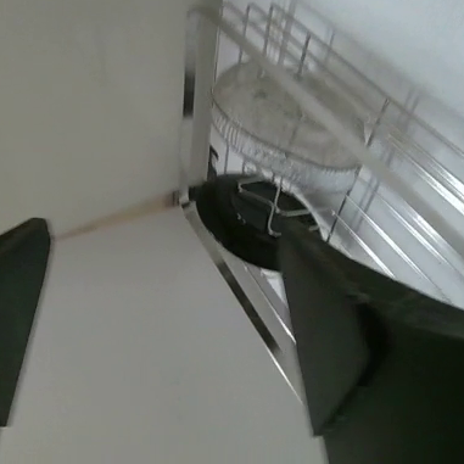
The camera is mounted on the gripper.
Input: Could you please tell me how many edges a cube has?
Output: Twelve edges.
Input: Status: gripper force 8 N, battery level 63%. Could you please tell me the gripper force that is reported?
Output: The reported gripper force is 8 N.
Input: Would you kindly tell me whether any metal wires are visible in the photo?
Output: Yes, there are metal wires in view.
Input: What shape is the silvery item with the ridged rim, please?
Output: It is round.
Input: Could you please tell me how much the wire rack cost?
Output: I can't tell from the photo.
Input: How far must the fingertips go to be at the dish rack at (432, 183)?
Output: 32.4 centimeters in a straight line.
